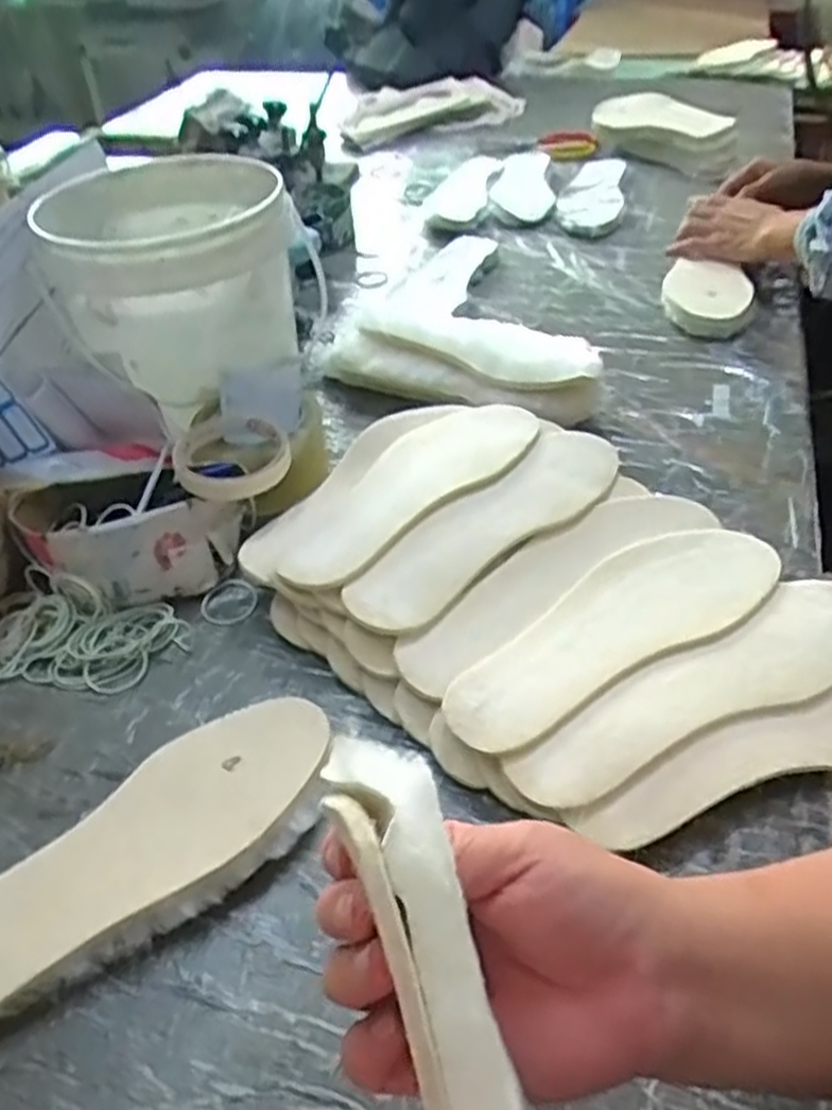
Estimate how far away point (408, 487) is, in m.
0.611
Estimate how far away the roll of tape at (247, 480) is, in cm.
62.2
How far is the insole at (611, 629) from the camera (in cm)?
52.3
